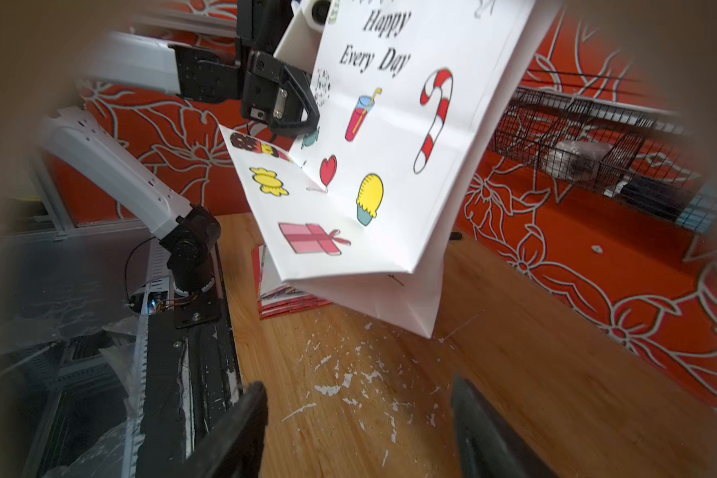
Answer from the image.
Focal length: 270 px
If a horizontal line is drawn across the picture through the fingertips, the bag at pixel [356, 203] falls above it.
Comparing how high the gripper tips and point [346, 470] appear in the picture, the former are higher.
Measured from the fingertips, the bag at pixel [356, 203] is 119 mm away.
